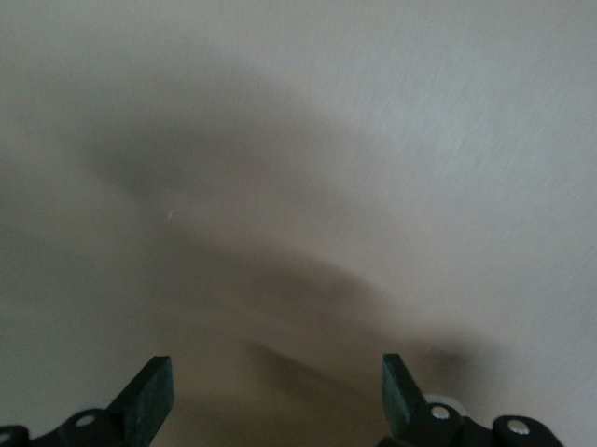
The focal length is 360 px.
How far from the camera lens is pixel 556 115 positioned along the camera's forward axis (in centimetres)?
14.9

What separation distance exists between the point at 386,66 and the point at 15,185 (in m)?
0.179

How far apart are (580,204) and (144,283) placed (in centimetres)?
20.9

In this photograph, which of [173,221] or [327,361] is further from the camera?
[327,361]

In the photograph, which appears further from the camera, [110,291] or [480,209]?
[110,291]

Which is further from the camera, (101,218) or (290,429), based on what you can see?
(290,429)

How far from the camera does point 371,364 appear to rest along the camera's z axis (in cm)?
19.1

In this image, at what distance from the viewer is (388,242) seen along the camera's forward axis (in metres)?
0.170

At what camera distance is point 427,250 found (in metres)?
0.170

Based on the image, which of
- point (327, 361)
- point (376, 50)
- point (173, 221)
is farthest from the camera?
point (327, 361)

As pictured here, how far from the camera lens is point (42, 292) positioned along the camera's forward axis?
18.8cm

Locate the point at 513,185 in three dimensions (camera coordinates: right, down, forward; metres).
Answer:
(0.094, -0.018, 0.158)

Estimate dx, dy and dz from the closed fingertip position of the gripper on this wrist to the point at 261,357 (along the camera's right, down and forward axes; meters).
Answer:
(-0.011, 0.007, 0.029)

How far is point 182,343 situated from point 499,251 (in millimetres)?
167

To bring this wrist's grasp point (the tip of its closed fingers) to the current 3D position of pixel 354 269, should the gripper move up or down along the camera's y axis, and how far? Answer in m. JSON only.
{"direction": "up", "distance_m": 0.042}

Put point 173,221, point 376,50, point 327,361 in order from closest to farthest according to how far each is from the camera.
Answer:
1. point 376,50
2. point 173,221
3. point 327,361

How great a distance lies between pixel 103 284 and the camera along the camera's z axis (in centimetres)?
18.5

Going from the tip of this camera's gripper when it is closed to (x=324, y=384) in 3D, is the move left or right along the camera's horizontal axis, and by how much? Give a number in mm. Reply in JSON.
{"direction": "right", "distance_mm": 23}

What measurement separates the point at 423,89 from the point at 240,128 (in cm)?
7.9

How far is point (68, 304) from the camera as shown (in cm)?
19.0

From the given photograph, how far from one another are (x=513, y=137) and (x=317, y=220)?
0.298 feet

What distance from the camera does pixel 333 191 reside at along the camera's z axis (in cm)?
16.3

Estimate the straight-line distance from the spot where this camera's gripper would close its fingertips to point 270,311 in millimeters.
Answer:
29

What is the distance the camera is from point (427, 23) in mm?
141

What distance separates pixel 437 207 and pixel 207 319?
0.127 metres

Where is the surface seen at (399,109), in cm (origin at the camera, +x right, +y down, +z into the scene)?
(4.1, -5.0, 15.1)

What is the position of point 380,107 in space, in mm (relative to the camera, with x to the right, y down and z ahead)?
(33, -50, 151)
